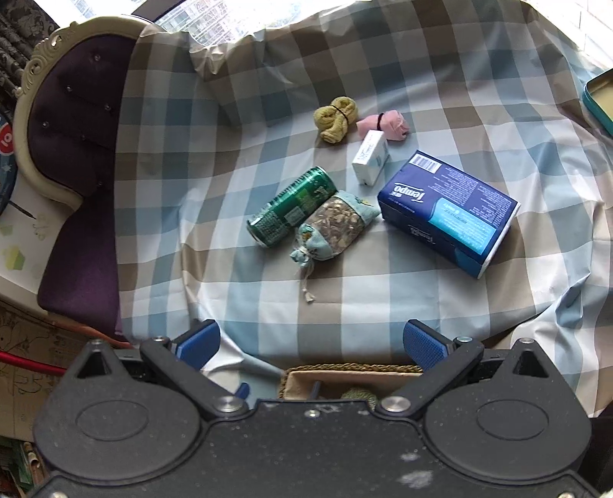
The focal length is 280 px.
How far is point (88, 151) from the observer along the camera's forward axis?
1.692 feet

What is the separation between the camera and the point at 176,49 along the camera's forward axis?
46.6cm

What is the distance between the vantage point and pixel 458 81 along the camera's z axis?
447 millimetres

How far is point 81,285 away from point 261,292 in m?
0.470

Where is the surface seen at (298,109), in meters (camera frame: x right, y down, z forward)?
(-0.036, -0.314, 0.580)

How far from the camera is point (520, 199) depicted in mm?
328

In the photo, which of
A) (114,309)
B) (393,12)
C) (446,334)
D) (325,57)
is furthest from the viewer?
(114,309)

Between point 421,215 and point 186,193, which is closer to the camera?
point 421,215

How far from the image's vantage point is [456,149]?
41.0cm

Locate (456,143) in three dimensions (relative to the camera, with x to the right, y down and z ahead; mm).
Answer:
(237, -181, 415)

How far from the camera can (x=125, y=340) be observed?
1.838 ft

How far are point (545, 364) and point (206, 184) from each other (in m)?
0.663

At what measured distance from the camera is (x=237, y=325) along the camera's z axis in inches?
16.76

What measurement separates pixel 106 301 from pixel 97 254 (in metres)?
0.115

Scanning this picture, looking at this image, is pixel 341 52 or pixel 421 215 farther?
pixel 341 52

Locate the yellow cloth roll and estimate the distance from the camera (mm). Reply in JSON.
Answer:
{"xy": [336, 118], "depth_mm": 483}

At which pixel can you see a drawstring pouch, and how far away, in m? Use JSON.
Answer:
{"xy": [333, 230], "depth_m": 0.393}

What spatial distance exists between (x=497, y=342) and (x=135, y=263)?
2.332 feet

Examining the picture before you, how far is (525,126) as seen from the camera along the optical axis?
367mm

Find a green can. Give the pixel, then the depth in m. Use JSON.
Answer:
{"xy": [292, 207], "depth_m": 0.418}
